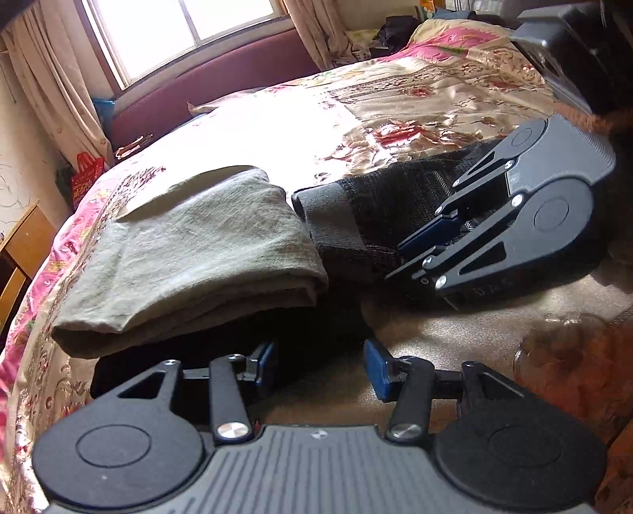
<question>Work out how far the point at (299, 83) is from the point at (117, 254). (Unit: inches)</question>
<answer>43.3 inches</answer>
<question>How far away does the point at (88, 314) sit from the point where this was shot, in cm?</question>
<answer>14.4 centimeters</answer>
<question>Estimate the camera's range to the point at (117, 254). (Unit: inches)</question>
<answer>8.6 inches</answer>
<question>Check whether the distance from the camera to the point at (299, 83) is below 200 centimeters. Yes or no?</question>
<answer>Yes</answer>
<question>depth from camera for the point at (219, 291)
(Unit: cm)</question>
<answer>16.4 centimeters</answer>
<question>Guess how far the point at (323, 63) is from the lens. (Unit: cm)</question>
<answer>180.7 centimeters</answer>
